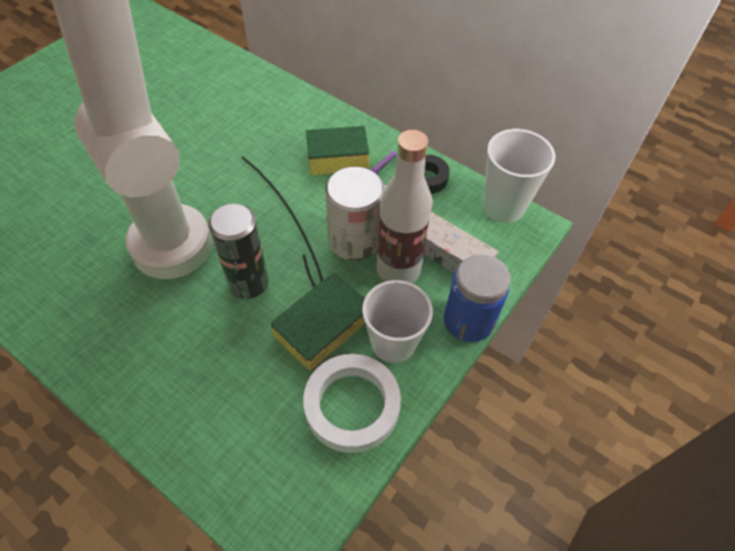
(1) What's the camera depth reading for the cup @ (396, 319)? Reply in plain English.
Solution: It's 73.1 centimeters away.
(2) From pixel (417, 294), how far is the jar @ (477, 297)? Reply in plain English.
Solution: 7.3 centimeters or so.
(3) please estimate depth for the sponge @ (320, 320)
Reply in plain English.
Solution: Close to 70.6 centimeters.
(4) how far away is the jar @ (477, 297) from the camera in this shot
Reply in plain English.
Solution: I'd estimate 64.4 centimeters.
(5) From this vantage point, how far off is pixel (451, 21)? Reply in plain English.
Solution: 105.2 centimeters from the camera.
(6) How distant is the cup @ (396, 319) from the sponge @ (320, 320)? Reply in plain English.
Solution: About 9.6 centimeters apart.
(7) Is it the case that pixel (417, 294) lies farther from the camera than pixel (75, 60)?
Solution: Yep.
